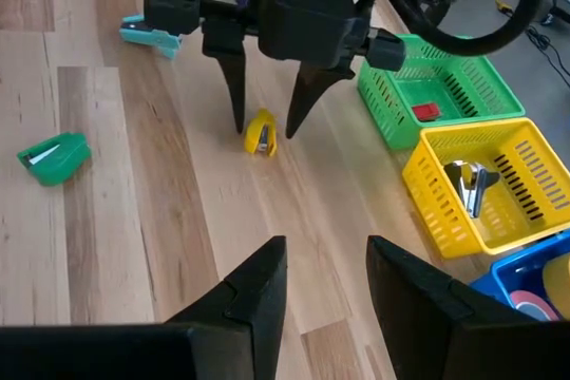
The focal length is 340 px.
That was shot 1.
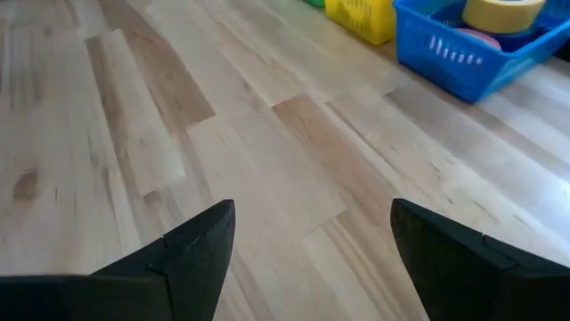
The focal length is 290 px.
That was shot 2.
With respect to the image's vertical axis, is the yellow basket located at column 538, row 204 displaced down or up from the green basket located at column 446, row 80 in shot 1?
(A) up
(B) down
(B)
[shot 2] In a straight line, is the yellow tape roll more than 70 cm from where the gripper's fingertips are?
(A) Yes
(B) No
(B)
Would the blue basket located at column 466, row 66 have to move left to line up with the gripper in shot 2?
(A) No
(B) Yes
(B)
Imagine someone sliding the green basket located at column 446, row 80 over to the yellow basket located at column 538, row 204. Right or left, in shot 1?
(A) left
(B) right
(B)
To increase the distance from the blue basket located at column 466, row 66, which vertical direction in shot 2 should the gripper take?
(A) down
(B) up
(A)
